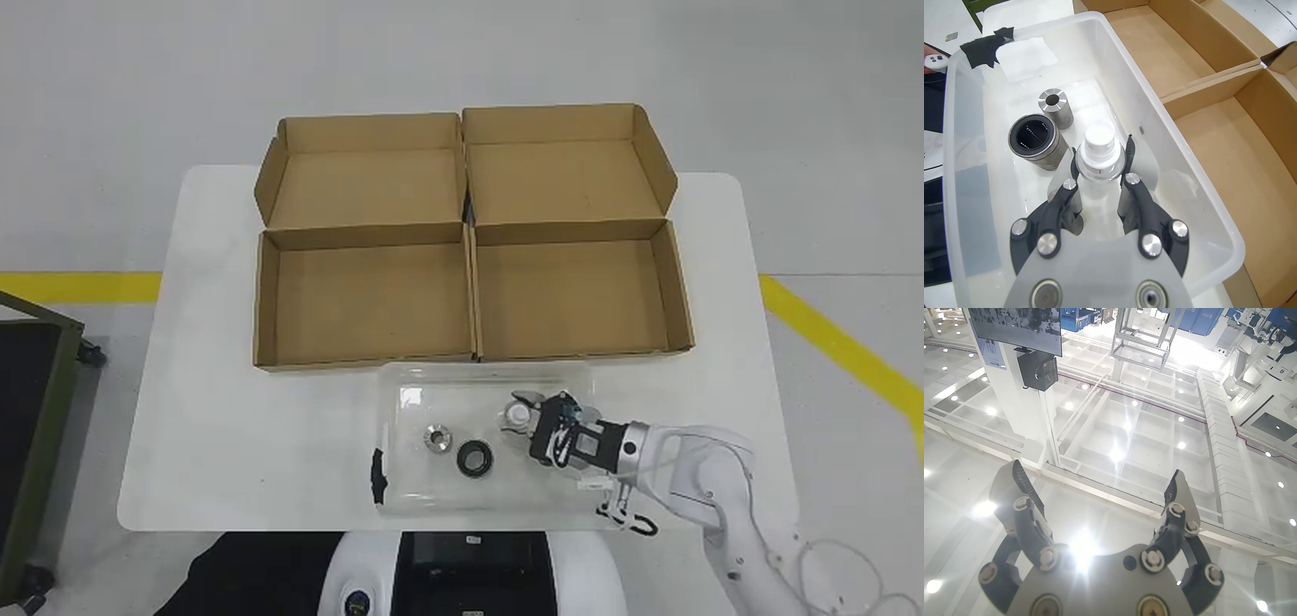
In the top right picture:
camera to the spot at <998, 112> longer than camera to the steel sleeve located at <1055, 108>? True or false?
True
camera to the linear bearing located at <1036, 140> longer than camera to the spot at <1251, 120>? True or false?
False
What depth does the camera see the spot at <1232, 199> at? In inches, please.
I'd say 7.3 in.
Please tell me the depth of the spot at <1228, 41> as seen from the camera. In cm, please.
Its depth is about 22.3 cm.
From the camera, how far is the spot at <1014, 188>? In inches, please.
Approximately 7.6 in.
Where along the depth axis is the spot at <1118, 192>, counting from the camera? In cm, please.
Approximately 19.2 cm.
